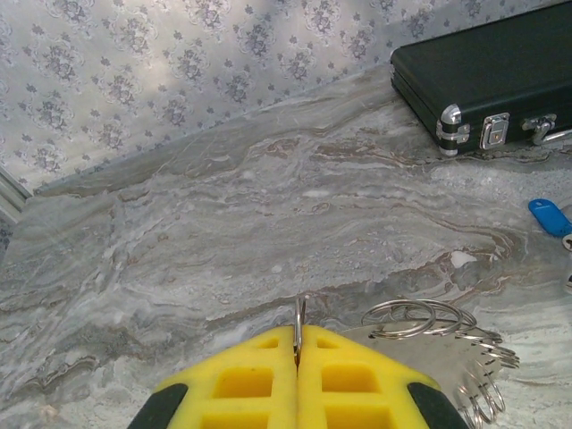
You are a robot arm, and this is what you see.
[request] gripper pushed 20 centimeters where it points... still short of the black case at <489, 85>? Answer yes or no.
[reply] Yes
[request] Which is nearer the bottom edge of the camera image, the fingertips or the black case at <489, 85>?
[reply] The fingertips are closer to the bottom edge than the black case at <489, 85>.
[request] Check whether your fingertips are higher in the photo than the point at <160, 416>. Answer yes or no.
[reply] Yes.
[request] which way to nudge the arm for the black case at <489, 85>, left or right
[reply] It's right for the black case at <489, 85>.
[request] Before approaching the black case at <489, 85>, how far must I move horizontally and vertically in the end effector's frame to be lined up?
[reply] Shift 21.6 centimeters right and 3.5 centimeters up.
